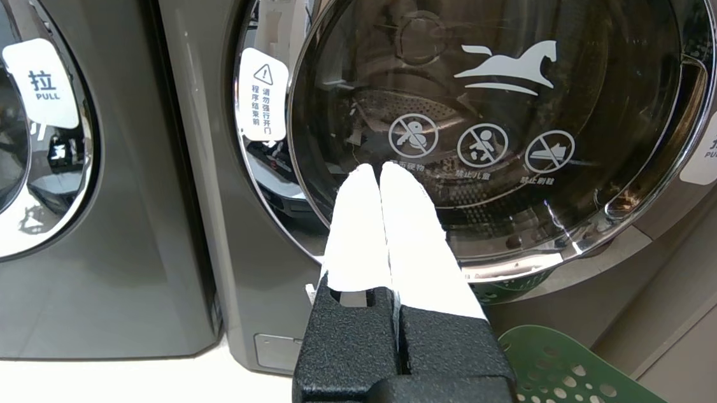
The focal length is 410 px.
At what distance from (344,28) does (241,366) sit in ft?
2.241

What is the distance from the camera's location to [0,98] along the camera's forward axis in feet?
1.426

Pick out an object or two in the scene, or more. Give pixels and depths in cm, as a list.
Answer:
- green perforated laundry basket (571, 372): 61.6 cm
- closed round washer door (495, 109): 42.3 cm

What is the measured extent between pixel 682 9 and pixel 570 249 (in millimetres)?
284

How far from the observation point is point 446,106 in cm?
42.2

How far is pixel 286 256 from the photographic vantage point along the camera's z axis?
57.3 cm

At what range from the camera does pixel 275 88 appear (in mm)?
403

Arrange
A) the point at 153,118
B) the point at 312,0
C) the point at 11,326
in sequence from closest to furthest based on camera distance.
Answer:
the point at 312,0, the point at 153,118, the point at 11,326

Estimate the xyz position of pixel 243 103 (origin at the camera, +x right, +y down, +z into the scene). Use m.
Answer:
(-0.118, -0.100, 0.417)

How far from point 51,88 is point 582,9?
0.530 m

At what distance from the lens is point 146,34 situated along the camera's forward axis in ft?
1.408

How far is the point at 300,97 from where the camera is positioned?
1.345 ft

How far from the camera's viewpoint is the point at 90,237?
1.864 feet

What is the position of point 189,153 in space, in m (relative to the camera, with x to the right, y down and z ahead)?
(-0.206, -0.059, 0.494)

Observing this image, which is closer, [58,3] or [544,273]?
[58,3]

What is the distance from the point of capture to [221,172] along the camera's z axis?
0.490 metres

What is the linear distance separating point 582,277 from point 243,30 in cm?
52.0

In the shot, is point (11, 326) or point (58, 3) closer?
point (58, 3)
